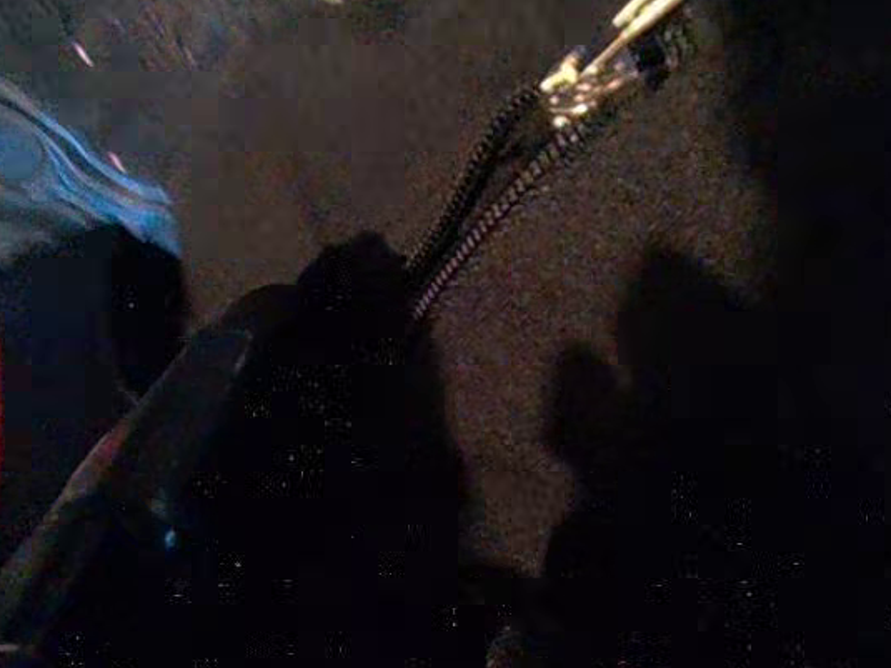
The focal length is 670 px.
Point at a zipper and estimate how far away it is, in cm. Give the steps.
Position in the image: (578, 95)
Edges: (526, 87), (585, 147)
Apparent size = sqrt((585 - 526)**2 + (147 - 87)**2) = 84 px
Real size ~ 1.1 cm
Distance = focal length * real size / apparent size = 670 * 1.1 / 84 = 8.8 cm
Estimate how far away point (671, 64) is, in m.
0.084
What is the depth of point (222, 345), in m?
0.072
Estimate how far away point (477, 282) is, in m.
0.095
